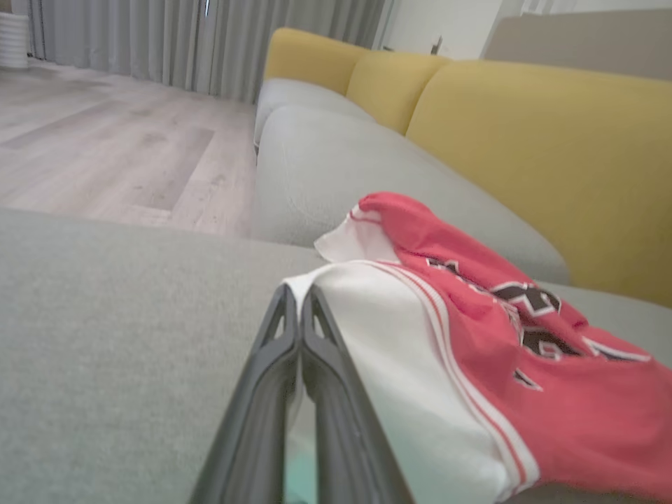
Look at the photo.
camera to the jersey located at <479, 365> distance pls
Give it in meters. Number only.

0.158

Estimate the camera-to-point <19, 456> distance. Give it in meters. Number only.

0.113

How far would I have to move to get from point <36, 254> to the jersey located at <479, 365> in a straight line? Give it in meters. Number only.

0.292

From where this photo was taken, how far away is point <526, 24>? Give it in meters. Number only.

1.441

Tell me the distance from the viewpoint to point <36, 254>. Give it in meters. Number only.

0.221

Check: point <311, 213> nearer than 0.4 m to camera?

No

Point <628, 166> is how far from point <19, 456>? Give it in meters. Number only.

0.873

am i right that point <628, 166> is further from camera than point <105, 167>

No

